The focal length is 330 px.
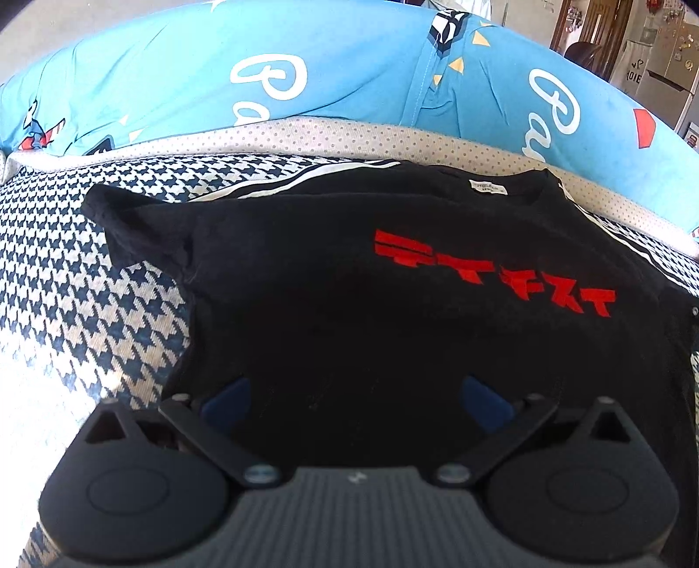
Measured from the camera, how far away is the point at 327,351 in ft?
0.58

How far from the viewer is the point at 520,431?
71mm

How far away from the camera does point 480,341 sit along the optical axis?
7.54 inches

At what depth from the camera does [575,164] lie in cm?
30.8

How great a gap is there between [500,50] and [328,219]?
0.28 m

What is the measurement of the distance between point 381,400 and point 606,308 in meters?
0.21

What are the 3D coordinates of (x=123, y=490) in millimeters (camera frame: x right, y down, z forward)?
(-46, 37, 44)

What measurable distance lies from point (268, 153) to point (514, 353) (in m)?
0.29

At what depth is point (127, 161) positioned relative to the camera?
28.2 centimetres

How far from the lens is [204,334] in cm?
16.9

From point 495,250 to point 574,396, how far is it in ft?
0.41

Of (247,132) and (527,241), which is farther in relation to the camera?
(247,132)

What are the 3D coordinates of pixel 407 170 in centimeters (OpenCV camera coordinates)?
(4.5, -11.7, 27.1)

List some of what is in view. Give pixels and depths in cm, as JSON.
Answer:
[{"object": "houndstooth bed cover", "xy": [88, 280], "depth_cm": 18.6}, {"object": "black T-shirt", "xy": [332, 280], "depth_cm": 19.7}]

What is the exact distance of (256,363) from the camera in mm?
168

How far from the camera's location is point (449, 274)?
8.38 inches

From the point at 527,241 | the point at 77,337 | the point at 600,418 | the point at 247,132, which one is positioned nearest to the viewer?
the point at 600,418
